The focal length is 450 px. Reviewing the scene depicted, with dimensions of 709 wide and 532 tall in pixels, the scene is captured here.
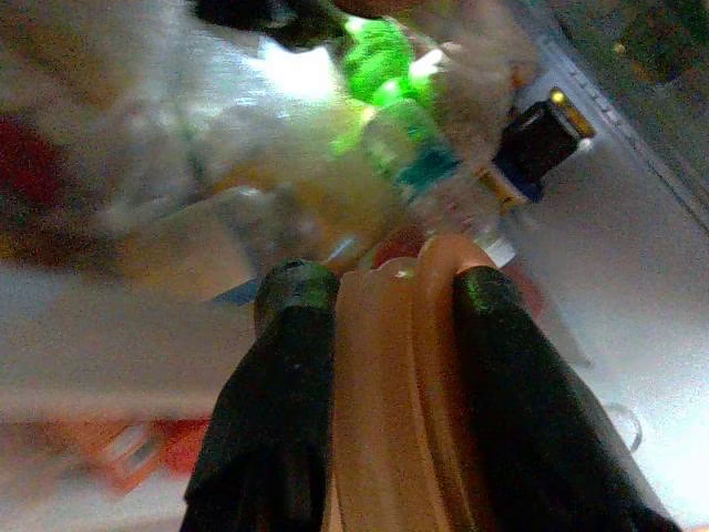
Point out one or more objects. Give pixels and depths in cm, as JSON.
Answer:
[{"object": "orange container", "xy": [394, 377], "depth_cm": 7.6}]

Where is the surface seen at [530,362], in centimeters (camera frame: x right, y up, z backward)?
(2.5, -1.4, -6.3)

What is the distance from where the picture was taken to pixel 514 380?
0.061 m

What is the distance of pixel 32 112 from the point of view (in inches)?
11.39

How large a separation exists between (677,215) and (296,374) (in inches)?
19.05

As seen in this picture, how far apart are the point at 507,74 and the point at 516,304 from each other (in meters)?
0.415

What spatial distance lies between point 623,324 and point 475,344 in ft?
1.461

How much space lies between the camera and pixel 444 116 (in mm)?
393

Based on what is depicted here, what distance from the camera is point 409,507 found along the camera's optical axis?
65 mm

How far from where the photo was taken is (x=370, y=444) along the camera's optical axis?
0.071 metres

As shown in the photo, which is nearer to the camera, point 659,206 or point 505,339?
point 505,339

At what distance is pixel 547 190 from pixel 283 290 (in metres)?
0.490

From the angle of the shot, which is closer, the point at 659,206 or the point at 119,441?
the point at 119,441

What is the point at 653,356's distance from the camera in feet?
1.381

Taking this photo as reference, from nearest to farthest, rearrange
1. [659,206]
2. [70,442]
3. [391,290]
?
[391,290]
[70,442]
[659,206]

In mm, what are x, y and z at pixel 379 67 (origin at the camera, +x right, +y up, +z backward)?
(20, 173, -389)

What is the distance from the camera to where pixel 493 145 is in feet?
1.410

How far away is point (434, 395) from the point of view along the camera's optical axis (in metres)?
0.070
